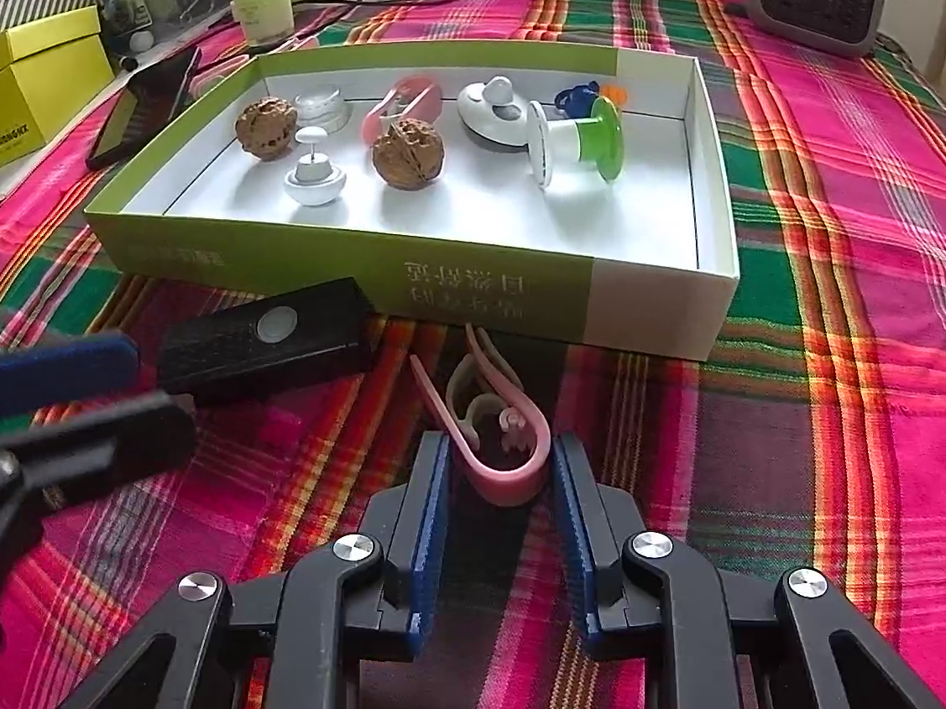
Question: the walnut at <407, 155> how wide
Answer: 2.8 cm

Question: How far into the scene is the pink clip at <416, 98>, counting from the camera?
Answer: 22.1 cm

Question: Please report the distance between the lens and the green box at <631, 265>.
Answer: 12.1 cm

